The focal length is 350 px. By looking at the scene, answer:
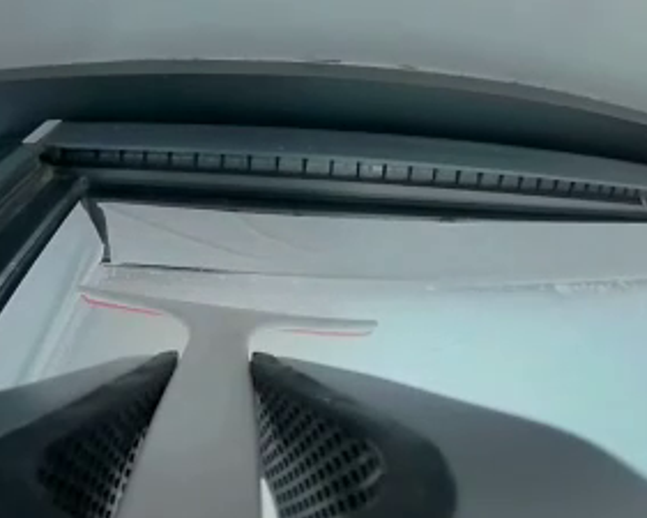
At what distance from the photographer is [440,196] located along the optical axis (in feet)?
0.663

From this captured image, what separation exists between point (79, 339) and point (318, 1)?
26.1 cm

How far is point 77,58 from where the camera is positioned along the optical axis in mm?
186

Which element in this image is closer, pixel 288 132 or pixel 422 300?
pixel 288 132

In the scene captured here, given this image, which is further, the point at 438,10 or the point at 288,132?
the point at 438,10

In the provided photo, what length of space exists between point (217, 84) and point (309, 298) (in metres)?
0.147

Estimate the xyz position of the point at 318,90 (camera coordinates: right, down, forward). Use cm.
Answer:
(0.1, -10.2, 20.0)

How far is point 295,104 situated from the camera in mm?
203

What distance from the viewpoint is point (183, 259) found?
0.685 feet

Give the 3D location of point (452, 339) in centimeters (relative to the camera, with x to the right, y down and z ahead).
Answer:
(7.7, 4.8, 21.5)

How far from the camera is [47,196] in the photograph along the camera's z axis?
147mm

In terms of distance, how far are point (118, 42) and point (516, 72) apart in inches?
12.05

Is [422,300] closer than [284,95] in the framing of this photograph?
No

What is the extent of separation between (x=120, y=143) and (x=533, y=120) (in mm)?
268

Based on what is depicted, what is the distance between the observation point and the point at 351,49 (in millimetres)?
219

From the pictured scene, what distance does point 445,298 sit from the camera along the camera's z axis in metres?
0.239

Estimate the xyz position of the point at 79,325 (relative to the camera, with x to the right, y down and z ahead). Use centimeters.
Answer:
(-13.7, 4.6, 17.1)

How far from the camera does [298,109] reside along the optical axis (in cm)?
20.4

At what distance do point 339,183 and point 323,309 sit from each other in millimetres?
78

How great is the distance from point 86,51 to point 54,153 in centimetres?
10.0

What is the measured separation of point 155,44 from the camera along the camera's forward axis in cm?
19.3
